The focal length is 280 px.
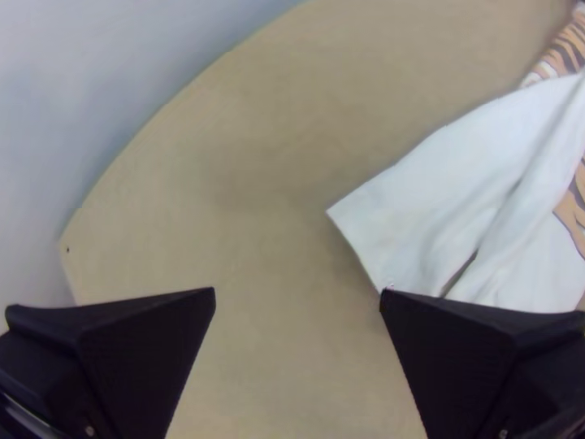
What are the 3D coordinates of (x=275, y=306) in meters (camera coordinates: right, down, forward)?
(-0.013, 0.066, 0.208)

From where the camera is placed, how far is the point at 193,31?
9.80 inches

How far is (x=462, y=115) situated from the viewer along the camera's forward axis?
0.201 m

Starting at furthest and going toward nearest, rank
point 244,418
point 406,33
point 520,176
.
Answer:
point 406,33 > point 244,418 > point 520,176

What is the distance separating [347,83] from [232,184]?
0.447 ft

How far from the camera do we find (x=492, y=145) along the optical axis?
0.172 meters

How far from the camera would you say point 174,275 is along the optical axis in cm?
23.0

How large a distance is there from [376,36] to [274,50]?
0.107 metres

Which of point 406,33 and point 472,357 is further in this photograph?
point 406,33

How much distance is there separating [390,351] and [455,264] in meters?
0.080

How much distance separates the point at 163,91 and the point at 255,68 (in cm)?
11.8

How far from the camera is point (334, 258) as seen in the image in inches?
8.07

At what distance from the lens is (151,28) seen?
0.697ft

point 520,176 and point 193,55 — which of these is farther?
point 193,55

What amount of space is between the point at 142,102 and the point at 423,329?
33.9cm

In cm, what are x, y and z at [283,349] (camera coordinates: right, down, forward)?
(-0.7, 10.0, 20.0)

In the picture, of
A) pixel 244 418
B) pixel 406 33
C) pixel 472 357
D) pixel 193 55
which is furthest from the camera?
pixel 193 55

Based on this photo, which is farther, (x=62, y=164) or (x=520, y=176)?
(x=62, y=164)

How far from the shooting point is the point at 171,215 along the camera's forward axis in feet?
0.793

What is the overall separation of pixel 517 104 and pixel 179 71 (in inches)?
13.86

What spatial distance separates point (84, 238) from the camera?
0.266 m

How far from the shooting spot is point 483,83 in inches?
7.93

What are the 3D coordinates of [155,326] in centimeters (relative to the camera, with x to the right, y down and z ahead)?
(-3.6, 2.8, 6.4)
